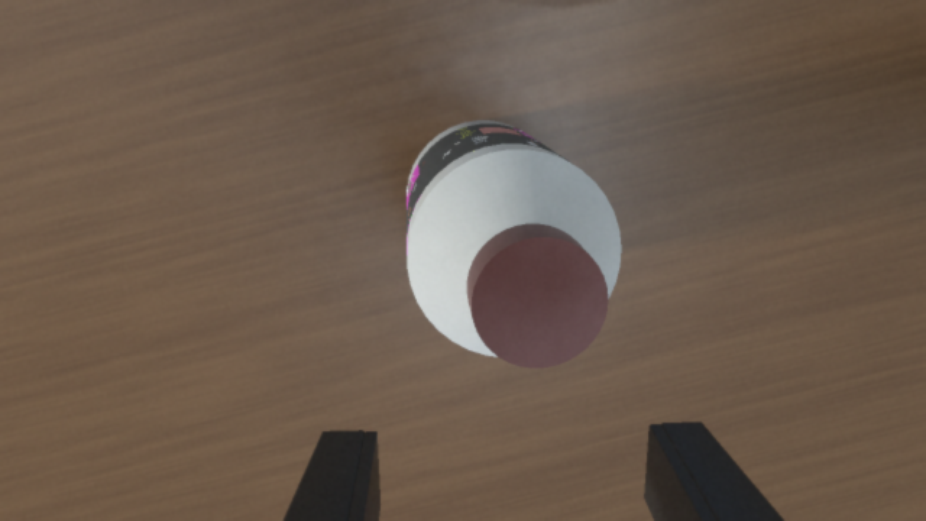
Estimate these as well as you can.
What is the remaining forward travel for the fingers to reach the bottle seen at <510, 245> in cm? No need to be exact. Say it as you would aloud.
Answer:
five centimetres
What is the remaining forward travel for the fingers to reach the point at <161, 80> in cm? No need to be exact. Say it as you would aloud.
Answer:
seventeen centimetres
What is the remaining forward travel for the fingers to reach the point at <316, 332> in cm? No need to be exact. Say it as you would aloud.
Answer:
seventeen centimetres
What is the remaining forward travel for the fingers to reach the point at <906, 29> in cm? No need to be exact. Say it as you would aloud.
Answer:
nineteen centimetres
What lateral offset separates the point at <161, 80> from the gripper's fingertips in cm? No need to be exact. Say it as you would aloud.
Answer:
eleven centimetres to the left
